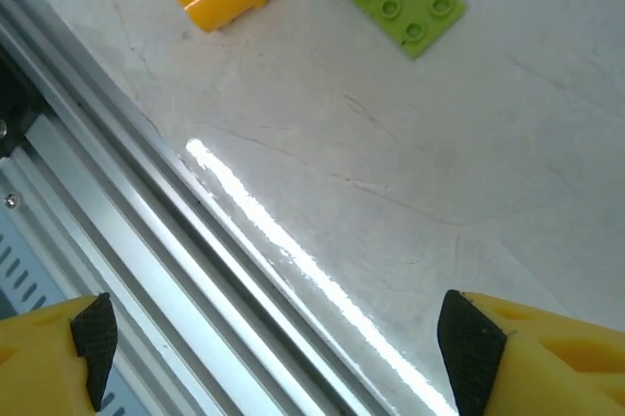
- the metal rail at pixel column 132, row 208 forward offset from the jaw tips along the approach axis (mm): 154
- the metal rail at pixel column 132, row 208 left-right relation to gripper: left
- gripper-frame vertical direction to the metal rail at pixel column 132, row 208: down
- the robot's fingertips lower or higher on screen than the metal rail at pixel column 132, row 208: lower
